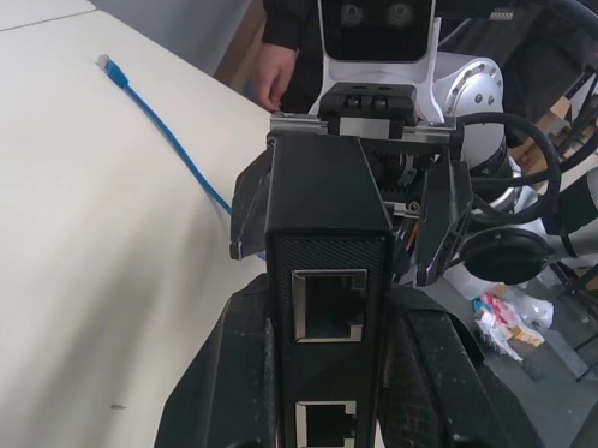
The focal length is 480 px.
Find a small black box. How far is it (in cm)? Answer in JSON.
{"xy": [329, 230], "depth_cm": 7.4}
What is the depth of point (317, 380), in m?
0.086
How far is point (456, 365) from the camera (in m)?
0.065
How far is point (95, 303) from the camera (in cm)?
23.9
